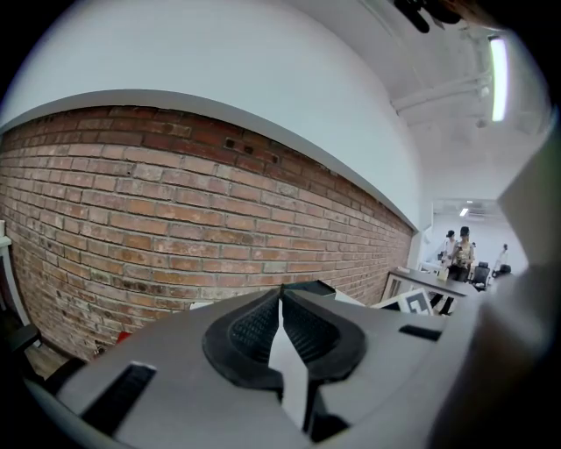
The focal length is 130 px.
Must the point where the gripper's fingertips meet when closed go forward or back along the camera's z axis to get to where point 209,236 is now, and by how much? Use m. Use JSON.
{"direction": "forward", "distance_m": 0.335}

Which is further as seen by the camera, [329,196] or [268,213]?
[329,196]

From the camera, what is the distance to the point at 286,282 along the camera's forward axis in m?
0.622

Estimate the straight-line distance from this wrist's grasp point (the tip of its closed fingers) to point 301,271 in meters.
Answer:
0.594

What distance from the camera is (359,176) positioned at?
2.075 ft

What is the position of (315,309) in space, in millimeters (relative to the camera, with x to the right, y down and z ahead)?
(22, 53, 73)

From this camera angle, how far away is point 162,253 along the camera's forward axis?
372 millimetres

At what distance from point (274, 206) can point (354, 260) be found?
2.493 ft

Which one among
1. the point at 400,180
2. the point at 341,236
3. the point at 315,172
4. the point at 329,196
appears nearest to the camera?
the point at 315,172

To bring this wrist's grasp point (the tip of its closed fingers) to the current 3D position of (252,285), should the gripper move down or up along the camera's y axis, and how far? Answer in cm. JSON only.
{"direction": "down", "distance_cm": 21.1}

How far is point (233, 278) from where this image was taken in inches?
19.63

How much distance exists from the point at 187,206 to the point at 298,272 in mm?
574

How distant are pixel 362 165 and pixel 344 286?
2.729ft

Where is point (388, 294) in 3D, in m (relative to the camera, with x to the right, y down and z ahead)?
(1.476, 0.951, 1.389)

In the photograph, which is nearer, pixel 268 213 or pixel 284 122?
pixel 284 122

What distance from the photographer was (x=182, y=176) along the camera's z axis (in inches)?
15.16

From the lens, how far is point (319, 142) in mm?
472

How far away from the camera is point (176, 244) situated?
1.288 feet

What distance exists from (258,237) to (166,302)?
0.461 m

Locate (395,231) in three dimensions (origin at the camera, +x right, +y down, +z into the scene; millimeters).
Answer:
(1454, 90, 1365)

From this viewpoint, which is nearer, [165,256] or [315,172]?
[165,256]

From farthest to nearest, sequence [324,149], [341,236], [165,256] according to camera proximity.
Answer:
[341,236] → [324,149] → [165,256]

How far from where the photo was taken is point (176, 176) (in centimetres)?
37.5

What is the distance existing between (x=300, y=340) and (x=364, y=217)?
1.056m

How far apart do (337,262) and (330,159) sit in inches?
24.51

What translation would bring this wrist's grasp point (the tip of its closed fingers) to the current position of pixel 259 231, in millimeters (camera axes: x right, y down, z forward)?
(-94, -28, 428)

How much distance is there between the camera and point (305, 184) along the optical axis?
2.061ft
